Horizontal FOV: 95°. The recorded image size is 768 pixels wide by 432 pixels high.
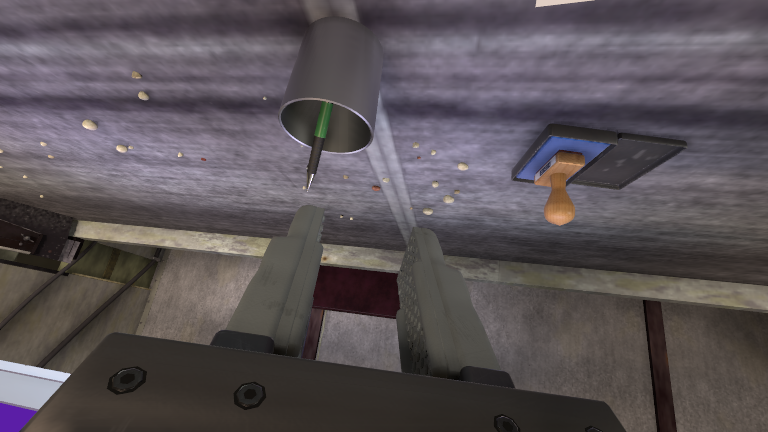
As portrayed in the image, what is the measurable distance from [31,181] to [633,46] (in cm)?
115.1

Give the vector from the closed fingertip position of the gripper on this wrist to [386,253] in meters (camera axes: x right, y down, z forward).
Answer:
(0.016, 0.089, 0.798)

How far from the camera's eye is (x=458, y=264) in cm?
91.2

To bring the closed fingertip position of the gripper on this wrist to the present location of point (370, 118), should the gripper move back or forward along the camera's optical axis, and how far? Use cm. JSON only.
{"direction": "forward", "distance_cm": 12.2}

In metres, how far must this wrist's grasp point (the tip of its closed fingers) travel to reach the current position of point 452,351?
0.07

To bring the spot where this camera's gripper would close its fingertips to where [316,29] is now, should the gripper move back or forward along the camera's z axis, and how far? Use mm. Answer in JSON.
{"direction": "forward", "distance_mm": 129}

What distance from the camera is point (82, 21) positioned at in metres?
0.32

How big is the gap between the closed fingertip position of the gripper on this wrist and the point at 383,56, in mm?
223

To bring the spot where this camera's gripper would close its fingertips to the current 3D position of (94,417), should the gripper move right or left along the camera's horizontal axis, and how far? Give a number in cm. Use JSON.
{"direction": "left", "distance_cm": 2.9}

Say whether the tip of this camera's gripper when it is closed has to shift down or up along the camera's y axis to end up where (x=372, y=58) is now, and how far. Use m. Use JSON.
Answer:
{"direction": "up", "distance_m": 0.141}

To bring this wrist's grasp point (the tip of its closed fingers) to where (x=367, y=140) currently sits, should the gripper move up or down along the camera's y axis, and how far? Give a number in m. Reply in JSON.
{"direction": "up", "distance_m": 0.078}

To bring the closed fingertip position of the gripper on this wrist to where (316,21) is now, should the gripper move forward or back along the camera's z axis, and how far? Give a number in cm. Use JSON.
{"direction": "forward", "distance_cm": 13.4}

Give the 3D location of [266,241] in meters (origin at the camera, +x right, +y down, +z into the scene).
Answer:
(-0.339, 0.074, 1.016)

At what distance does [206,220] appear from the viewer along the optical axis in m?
0.94

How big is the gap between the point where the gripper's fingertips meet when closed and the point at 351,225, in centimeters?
65.2

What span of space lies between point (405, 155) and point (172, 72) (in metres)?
0.28

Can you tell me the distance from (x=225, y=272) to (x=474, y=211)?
1398 millimetres

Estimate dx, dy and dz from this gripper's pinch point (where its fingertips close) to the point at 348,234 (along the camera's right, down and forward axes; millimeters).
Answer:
(-79, 33, 722)

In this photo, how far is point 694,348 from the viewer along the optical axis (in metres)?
1.28

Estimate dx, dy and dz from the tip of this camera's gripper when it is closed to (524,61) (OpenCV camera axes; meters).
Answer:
(0.128, -0.144, 0.146)
